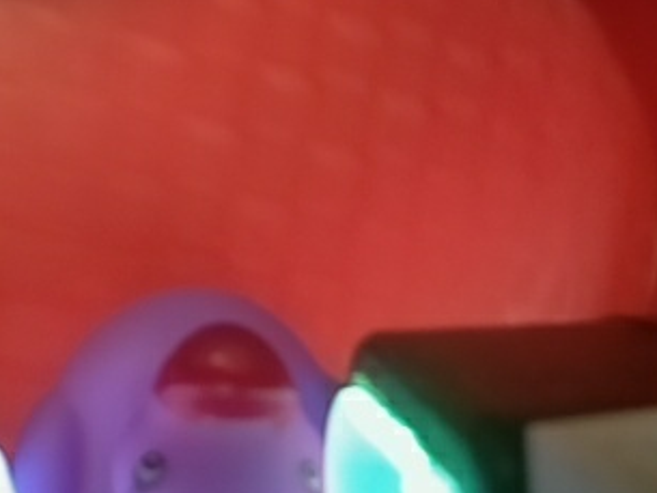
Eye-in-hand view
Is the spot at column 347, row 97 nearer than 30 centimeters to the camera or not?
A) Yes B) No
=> A)
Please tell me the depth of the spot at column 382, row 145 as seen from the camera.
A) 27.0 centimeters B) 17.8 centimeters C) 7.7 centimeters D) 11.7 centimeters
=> D)
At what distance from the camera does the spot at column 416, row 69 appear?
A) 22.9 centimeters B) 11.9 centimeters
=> B)
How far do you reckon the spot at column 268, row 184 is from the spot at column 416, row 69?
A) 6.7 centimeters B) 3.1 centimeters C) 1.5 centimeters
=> B)
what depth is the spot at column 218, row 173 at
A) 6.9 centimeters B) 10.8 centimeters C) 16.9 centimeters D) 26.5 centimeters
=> B)
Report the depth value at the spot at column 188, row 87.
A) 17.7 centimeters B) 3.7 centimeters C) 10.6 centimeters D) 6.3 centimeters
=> C)
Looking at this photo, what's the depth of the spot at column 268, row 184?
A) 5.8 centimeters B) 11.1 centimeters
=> B)
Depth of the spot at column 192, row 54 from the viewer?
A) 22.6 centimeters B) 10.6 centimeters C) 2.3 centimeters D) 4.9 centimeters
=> B)
